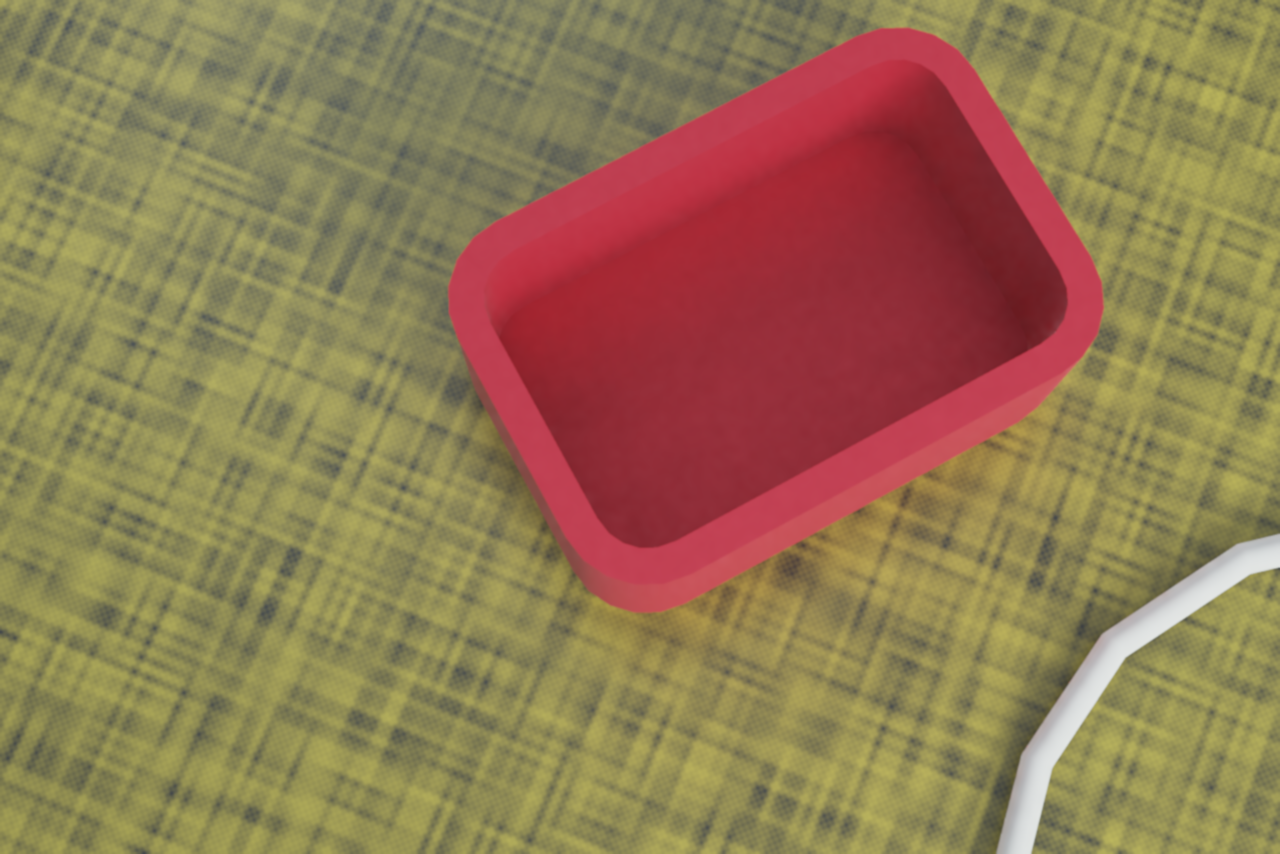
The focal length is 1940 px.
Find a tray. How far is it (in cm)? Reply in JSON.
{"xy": [772, 316], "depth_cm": 35.2}
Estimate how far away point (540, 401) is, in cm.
34.8
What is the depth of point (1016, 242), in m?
0.332
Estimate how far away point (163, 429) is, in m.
0.350
